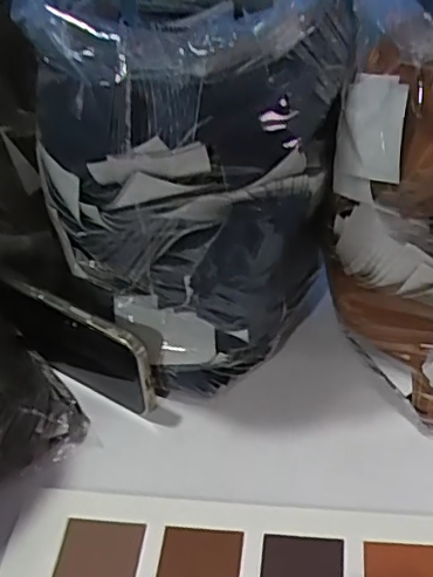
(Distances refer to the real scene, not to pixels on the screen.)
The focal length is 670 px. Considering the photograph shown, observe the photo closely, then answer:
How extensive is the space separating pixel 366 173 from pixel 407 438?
0.186 meters

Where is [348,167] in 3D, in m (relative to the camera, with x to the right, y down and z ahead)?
(0.075, -0.068, 0.386)

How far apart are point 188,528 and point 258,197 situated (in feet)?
0.662

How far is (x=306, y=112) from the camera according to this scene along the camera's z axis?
14.89 inches

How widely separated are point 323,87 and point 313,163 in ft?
0.139

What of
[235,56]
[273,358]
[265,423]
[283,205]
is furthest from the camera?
[273,358]

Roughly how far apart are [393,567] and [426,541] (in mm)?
26

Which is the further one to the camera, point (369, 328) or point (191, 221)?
point (369, 328)

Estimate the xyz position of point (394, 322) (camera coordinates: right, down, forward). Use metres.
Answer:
(0.115, 0.022, 0.422)

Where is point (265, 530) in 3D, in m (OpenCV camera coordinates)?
(0.029, 0.145, 0.388)

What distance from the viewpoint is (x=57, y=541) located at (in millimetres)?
393

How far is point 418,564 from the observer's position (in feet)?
1.201

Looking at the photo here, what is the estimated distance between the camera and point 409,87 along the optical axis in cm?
33.6

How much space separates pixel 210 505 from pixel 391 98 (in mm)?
256

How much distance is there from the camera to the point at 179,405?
47.1 centimetres

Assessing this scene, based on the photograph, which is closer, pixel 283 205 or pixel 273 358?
pixel 283 205

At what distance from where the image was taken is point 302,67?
0.366m

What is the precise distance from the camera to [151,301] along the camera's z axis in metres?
0.436

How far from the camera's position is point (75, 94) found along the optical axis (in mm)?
341

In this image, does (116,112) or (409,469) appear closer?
(116,112)

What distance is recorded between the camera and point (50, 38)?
0.335 metres

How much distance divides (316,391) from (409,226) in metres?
0.155

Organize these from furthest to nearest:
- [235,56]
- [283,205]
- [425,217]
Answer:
[283,205], [425,217], [235,56]
